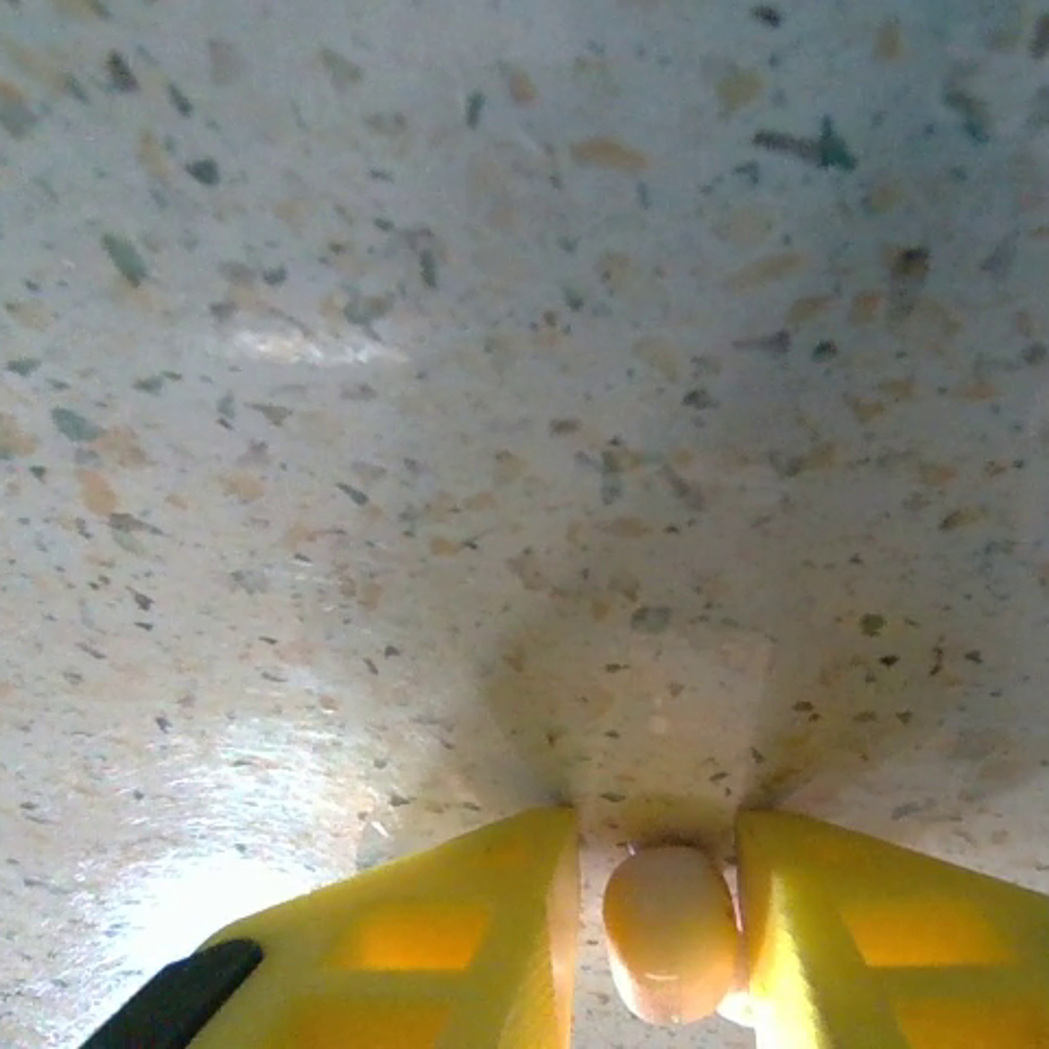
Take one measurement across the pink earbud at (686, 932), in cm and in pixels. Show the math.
Actual span ≈ 1.3 cm
Endpoints: (609, 943), (736, 925)
Span in pixels = √((736 - 609)² + (943 - 925)²) = 128 px
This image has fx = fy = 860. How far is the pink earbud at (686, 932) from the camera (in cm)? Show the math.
Distance from the camera = focal length · actual span / span in pixels = 860 · 1.3 / 128 = 8.7 cm
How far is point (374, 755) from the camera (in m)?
0.087
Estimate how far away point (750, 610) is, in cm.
6.9
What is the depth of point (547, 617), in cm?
7.2
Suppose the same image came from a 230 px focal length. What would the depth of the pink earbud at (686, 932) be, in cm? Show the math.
Distance from the camera = focal length · actual span / span in pixels = 230 · 1.3 / 128 = 2.3 cm
